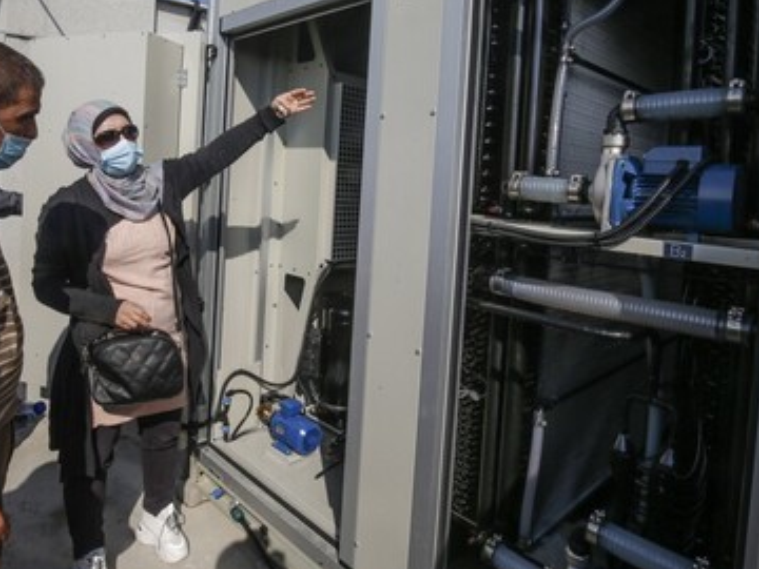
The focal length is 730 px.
Estimate how far from the lens the blue face mask at [5, 150] is. Report lengths in meters.
The blue face mask at [5, 150] sits about 1.69 m away.
Quick check: the blue electric motor at [690, 203] wider than 0.13 m? Return a boolean.
true
How wide must the gripper open to fit around the pipe at [627, 308] (meters)?
Approximately 0.06 m.
What's your best estimate of how long the pipe at [627, 308] is (meters)?
Roughly 0.60 m at its longest.
